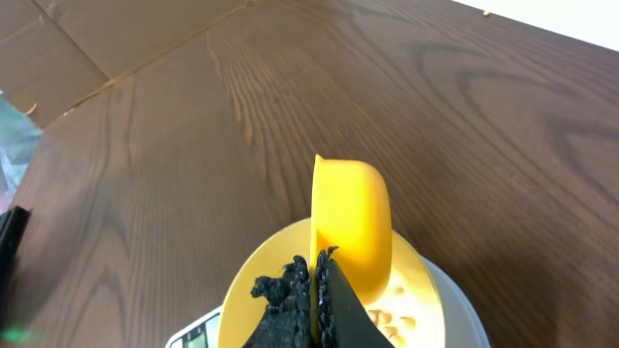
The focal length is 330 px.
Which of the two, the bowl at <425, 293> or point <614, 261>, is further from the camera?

Point <614, 261>

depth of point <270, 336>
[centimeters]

About 6.2 cm

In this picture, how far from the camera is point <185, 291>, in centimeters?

About 30.9 cm

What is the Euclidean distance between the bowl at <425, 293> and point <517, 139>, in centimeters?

About 20.1 cm

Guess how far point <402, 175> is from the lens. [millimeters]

About 304 mm

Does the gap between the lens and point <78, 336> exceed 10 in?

Yes

